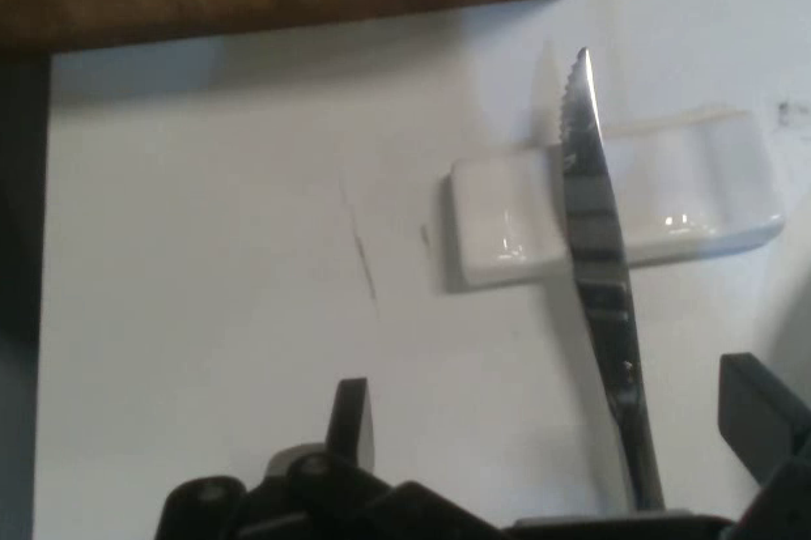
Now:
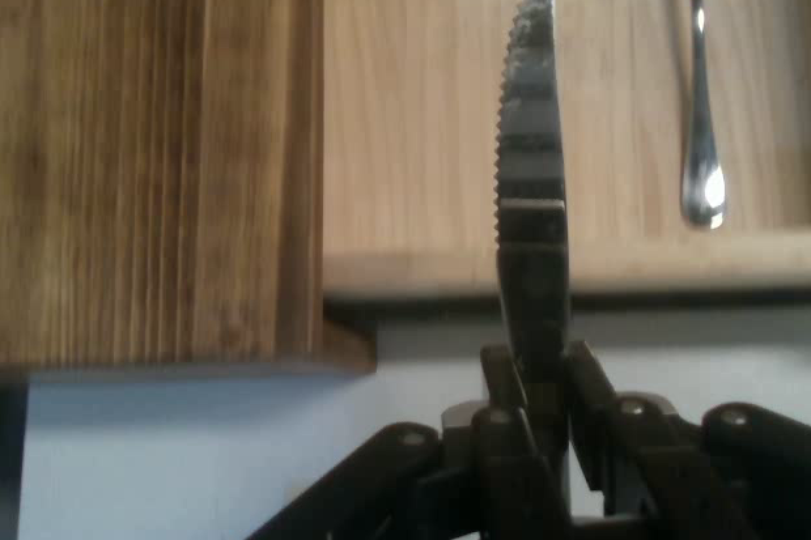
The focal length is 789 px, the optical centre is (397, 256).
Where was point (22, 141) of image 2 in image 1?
out of view
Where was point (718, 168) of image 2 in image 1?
out of view
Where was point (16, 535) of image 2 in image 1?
[37, 256]
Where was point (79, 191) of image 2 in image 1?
out of view
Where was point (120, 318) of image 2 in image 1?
out of view
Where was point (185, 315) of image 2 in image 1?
out of view
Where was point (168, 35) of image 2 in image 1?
out of view
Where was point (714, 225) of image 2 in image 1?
out of view
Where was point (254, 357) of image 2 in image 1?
out of view
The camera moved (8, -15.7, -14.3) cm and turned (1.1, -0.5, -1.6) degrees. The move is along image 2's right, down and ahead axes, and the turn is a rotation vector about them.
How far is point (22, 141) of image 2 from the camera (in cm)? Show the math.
Same point in image 1: out of view, so can't triangulate
Depth ≈ 33.9 cm
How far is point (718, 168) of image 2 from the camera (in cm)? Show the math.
Same point in image 1: out of view, so can't triangulate
Depth ≈ 41.4 cm
